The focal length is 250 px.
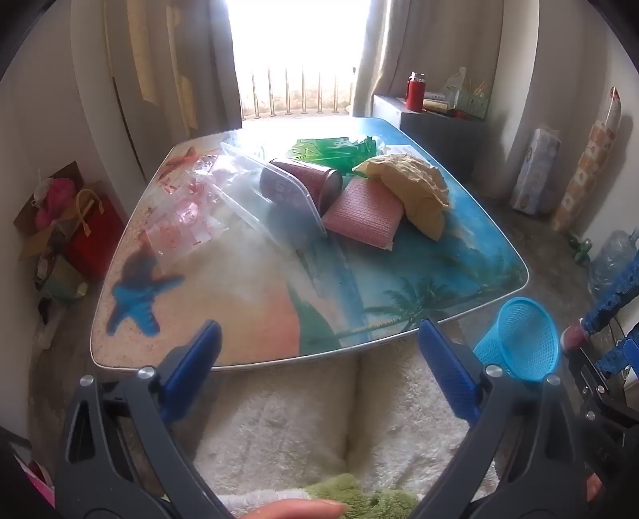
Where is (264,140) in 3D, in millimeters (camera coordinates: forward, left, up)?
(492, 125, 252)

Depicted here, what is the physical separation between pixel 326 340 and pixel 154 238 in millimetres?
243

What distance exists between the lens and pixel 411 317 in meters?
0.224

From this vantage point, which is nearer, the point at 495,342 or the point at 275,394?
the point at 275,394

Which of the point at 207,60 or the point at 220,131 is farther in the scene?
the point at 220,131

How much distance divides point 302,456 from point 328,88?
94.18 inches

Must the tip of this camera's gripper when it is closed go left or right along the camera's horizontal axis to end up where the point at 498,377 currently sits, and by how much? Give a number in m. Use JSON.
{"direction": "right", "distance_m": 0.060}

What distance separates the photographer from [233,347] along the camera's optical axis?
0.204m

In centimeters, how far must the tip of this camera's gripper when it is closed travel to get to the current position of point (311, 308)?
10.3

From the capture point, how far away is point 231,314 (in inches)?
8.91

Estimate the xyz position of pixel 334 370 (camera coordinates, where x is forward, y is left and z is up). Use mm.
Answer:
(213, -13, -109)

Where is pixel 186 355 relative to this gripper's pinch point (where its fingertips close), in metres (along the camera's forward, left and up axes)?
(-0.053, 0.051, -0.004)

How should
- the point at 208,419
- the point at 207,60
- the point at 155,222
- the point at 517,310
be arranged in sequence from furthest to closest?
the point at 207,60
the point at 517,310
the point at 155,222
the point at 208,419

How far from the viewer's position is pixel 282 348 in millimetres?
205

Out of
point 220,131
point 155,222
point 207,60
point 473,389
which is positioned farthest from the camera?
point 220,131

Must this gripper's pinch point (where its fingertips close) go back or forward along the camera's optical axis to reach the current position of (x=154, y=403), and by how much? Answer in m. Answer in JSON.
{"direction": "back", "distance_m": 0.080}

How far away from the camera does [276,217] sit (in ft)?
1.044

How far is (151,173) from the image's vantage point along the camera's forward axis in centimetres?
109.2

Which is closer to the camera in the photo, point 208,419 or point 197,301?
point 208,419

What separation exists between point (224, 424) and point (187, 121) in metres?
1.281

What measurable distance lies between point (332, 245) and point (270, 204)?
11.5 cm

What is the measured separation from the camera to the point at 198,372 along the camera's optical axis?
8.0 centimetres

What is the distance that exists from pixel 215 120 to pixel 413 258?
1.132 meters

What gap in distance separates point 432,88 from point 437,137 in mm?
366

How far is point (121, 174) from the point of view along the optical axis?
0.879m

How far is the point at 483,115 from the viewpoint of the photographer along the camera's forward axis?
947mm

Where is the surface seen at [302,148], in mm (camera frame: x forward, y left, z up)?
(330, 26, 152)
